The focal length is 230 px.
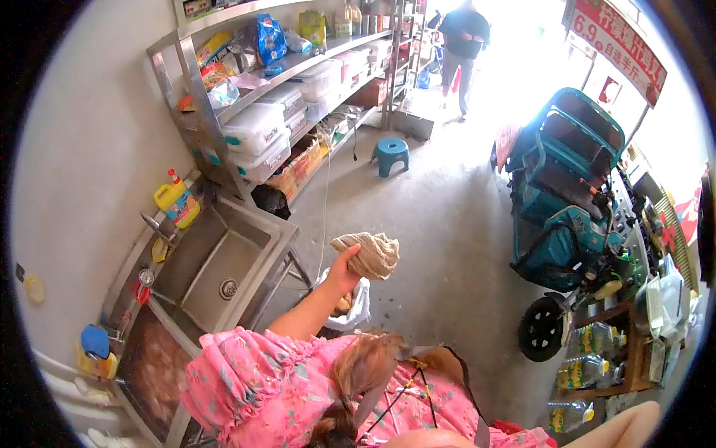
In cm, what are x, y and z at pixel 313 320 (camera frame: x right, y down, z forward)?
(-10.2, 18.3, 42.9)

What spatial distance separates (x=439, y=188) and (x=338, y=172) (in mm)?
856

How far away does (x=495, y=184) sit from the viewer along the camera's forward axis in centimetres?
188.4

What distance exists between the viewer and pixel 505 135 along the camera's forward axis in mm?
1582

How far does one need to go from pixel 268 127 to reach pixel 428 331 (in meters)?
1.363

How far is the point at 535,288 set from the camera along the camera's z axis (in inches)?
47.43

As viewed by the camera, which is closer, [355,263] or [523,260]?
[355,263]

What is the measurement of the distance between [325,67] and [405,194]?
116.2 cm

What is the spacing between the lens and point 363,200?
5.996 ft

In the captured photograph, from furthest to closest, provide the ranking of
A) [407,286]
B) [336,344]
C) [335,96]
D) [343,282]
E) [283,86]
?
[407,286], [335,96], [283,86], [343,282], [336,344]

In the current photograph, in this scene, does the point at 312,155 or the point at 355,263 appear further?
the point at 312,155

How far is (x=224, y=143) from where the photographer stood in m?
0.644

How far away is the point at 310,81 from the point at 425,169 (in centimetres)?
140.9

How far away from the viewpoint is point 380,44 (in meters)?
1.184

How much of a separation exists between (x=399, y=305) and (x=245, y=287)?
99.9 centimetres

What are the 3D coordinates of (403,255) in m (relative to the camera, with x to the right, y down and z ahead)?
(0.270, 0.184, 1.585)

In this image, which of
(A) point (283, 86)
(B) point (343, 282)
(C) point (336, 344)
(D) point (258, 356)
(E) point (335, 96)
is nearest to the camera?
(D) point (258, 356)

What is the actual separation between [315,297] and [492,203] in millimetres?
1736

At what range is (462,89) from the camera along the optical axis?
7.514 feet

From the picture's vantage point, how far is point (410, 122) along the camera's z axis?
2032 mm

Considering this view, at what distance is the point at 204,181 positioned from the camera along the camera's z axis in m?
0.842

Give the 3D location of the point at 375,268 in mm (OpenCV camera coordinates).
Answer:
(22, 85, 485)

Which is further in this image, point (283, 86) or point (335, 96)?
point (335, 96)
